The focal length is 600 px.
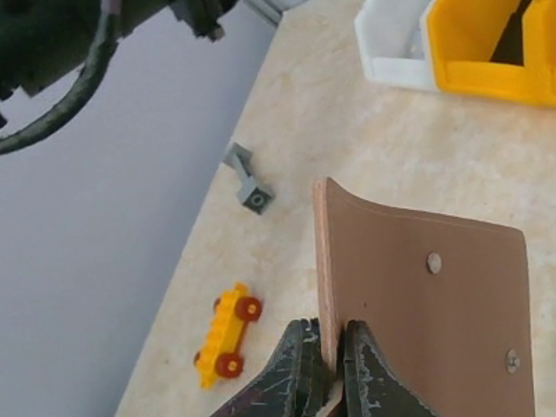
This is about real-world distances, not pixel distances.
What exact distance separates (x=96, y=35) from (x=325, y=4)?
0.64 meters

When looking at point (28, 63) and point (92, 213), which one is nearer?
point (28, 63)

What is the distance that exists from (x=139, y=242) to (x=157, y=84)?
0.785 feet

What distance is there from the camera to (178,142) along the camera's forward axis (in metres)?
0.95

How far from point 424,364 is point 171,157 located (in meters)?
0.82

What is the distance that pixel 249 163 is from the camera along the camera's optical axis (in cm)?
85.1

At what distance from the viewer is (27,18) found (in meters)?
0.34

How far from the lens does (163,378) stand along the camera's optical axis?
2.490 feet

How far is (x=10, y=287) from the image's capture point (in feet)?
2.66

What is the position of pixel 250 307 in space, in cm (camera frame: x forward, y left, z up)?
(66.4, 2.8, -11.0)

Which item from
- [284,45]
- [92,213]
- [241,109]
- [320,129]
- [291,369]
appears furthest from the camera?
[241,109]

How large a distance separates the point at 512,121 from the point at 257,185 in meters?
0.33

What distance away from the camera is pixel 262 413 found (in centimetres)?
8.6

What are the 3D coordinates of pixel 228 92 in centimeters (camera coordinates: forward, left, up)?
(101.0, 7.7, 18.7)

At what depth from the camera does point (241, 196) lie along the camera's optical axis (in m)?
0.75

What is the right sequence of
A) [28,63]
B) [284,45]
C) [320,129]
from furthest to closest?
1. [284,45]
2. [320,129]
3. [28,63]

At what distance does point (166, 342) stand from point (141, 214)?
0.21m

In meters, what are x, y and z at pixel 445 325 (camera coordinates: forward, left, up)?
(0.173, -0.050, -0.035)

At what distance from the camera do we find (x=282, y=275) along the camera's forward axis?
0.66m

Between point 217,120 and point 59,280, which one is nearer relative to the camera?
point 59,280

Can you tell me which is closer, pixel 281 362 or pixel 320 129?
pixel 281 362

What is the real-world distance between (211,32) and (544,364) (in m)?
0.30

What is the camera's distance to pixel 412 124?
0.61 m
